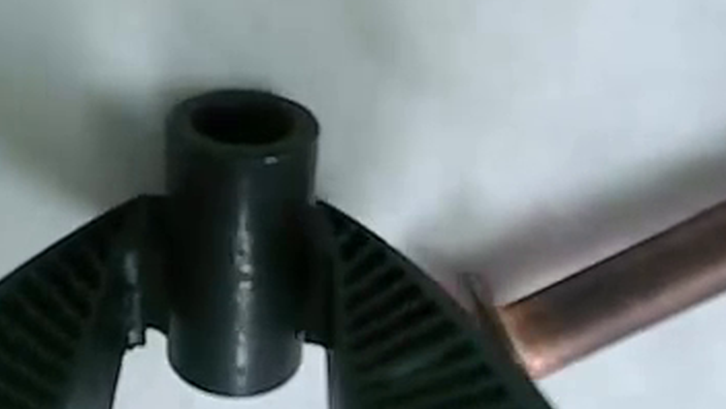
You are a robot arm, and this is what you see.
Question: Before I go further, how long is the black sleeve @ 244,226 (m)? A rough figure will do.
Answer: 0.04 metres

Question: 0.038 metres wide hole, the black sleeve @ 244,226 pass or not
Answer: Yep

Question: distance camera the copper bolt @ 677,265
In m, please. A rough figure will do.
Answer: 0.11 metres

